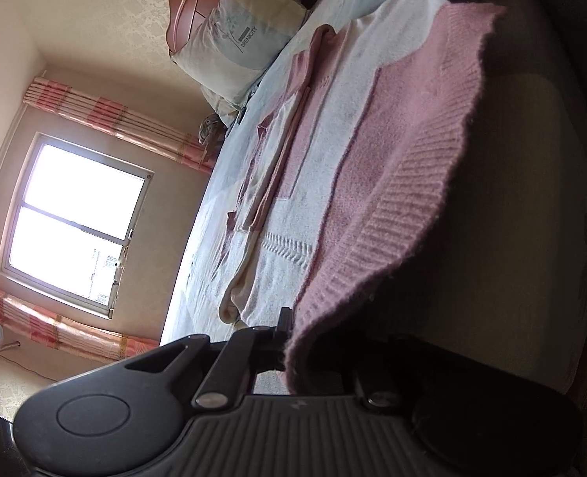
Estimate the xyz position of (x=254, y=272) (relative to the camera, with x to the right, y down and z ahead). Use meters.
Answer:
(-0.048, 0.042, 0.352)

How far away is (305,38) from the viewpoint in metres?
0.634

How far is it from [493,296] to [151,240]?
2676mm

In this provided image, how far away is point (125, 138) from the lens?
2.161 meters

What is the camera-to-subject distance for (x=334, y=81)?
317 millimetres

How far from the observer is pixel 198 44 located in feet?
3.118

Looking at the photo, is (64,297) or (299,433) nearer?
(299,433)

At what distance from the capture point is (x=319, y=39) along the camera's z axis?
1.237 ft

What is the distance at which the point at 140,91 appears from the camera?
86.96 inches

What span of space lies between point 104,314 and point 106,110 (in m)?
1.865

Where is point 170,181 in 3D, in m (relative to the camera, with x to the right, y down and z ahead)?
(-1.110, -0.519, 2.447)

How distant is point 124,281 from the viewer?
231.2 centimetres

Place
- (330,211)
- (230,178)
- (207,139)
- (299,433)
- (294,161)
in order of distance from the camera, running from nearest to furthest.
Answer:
1. (299,433)
2. (330,211)
3. (294,161)
4. (230,178)
5. (207,139)

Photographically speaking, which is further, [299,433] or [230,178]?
[230,178]

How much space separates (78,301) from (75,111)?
1761 mm

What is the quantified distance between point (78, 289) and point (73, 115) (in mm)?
1617

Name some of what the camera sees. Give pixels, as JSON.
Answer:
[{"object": "bed", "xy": [207, 232]}]

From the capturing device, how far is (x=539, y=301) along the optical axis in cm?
7.9
